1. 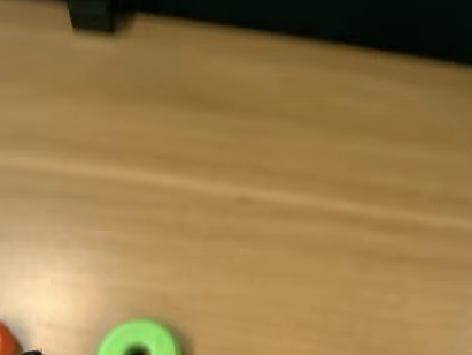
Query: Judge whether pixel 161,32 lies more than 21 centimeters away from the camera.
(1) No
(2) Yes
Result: 2
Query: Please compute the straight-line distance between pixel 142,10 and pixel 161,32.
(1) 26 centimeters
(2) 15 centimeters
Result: 2
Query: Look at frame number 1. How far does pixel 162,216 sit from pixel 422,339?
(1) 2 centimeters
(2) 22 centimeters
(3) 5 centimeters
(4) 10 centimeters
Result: 2
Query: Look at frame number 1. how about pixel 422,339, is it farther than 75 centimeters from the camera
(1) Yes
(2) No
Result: 2
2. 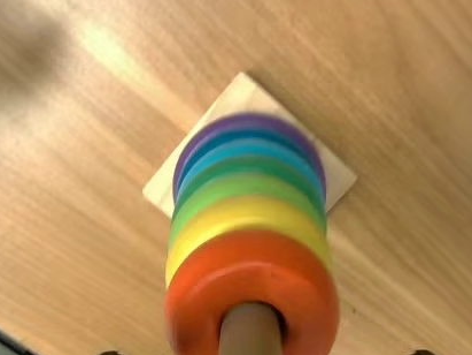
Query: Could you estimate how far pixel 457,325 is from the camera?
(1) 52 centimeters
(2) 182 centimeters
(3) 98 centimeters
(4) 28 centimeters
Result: 4
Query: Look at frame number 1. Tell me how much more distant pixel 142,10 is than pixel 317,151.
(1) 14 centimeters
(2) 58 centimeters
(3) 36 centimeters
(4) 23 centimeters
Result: 4
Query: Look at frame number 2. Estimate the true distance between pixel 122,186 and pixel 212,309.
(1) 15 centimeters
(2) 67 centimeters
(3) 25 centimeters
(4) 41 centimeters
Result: 1
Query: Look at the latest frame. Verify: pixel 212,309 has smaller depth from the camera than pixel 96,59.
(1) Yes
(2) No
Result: 1
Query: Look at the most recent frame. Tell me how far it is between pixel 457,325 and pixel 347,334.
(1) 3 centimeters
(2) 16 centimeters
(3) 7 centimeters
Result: 3
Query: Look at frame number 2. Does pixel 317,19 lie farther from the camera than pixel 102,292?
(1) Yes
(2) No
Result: 2
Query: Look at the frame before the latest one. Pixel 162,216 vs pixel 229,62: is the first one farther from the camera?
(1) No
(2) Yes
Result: 1
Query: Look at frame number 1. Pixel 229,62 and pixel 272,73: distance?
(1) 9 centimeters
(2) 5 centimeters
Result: 2
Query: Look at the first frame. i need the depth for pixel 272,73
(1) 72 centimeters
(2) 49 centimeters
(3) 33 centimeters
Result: 2
